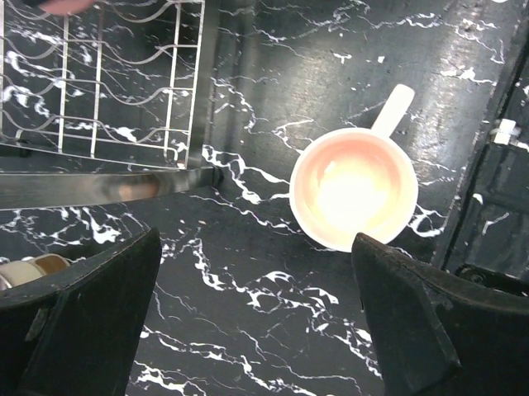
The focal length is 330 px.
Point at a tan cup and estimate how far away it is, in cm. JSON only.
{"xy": [353, 181], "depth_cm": 31.0}
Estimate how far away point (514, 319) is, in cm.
5.4
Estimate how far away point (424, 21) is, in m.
0.28
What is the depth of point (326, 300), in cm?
33.2
